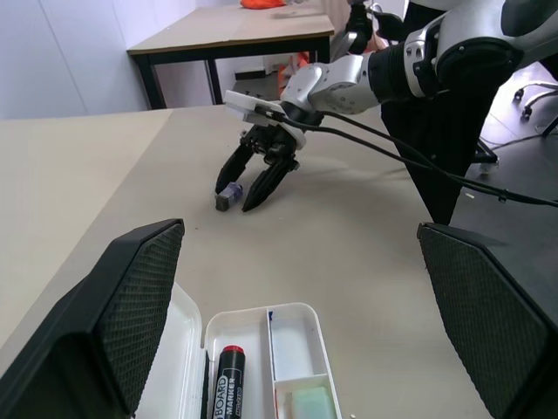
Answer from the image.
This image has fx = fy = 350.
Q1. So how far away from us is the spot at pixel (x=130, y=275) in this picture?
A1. Estimated at 6.8cm.

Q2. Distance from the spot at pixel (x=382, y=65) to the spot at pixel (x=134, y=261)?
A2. roughly 34.1cm

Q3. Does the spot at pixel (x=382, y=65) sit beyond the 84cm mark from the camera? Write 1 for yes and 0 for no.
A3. 0

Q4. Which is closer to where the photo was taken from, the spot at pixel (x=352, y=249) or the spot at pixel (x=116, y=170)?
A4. The spot at pixel (x=352, y=249) is nearer.

